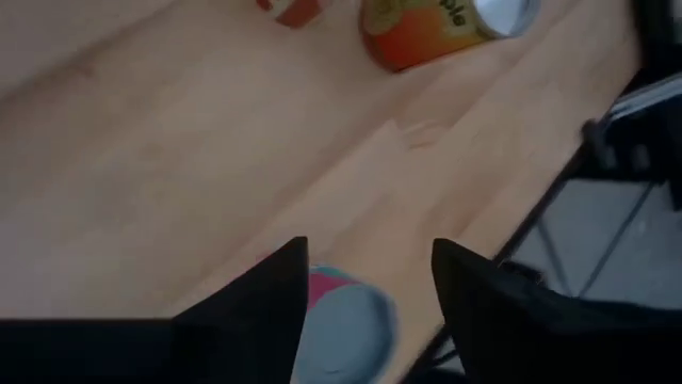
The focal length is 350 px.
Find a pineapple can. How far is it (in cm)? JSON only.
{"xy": [416, 30], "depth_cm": 21.6}
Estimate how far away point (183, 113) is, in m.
0.202
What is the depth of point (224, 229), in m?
0.220
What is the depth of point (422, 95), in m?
0.295
